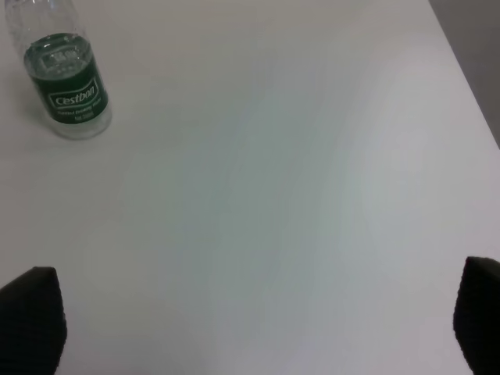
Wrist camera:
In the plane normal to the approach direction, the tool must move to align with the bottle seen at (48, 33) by 5.7 inches to the left and 1.9 inches up.
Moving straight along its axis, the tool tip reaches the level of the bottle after 9.9 inches.
